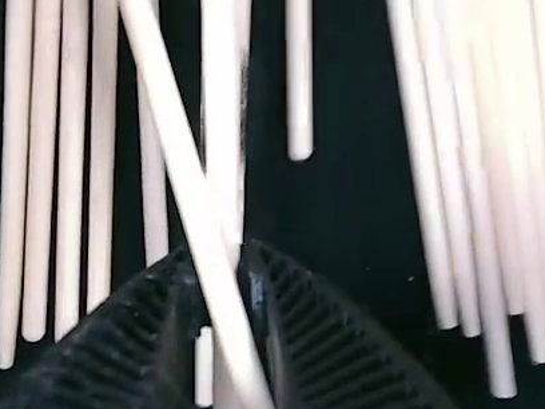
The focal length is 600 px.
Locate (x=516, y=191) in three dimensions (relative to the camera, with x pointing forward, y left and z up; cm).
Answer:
(16.4, -6.6, 0.3)

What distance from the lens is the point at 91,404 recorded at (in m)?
0.09

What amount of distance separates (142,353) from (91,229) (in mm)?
63

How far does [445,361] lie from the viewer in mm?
177

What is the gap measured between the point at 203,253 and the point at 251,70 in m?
0.05

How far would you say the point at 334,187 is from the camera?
161 millimetres

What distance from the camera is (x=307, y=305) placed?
0.377ft

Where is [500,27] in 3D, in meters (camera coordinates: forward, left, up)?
(0.153, -0.058, 0.045)

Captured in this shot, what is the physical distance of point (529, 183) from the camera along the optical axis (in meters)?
0.16

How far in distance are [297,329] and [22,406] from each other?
4.6 cm

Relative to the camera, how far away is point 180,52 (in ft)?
0.48

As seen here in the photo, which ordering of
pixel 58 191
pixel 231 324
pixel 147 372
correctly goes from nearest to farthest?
pixel 147 372 → pixel 231 324 → pixel 58 191

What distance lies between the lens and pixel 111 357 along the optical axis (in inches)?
3.86

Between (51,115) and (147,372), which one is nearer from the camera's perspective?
(147,372)

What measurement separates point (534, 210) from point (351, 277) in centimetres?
5.3

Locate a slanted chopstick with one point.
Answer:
[160, 123]

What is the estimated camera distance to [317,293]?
0.12 metres

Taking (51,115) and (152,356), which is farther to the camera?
(51,115)
